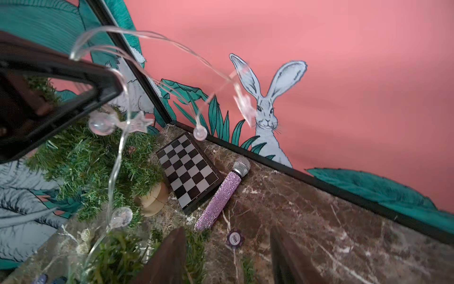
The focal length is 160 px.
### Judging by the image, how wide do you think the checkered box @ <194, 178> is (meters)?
0.14 meters

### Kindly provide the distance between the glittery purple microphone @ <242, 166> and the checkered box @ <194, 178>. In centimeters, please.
15 centimeters

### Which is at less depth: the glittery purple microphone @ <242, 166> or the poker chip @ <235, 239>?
the poker chip

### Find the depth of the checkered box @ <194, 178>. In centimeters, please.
49 centimeters

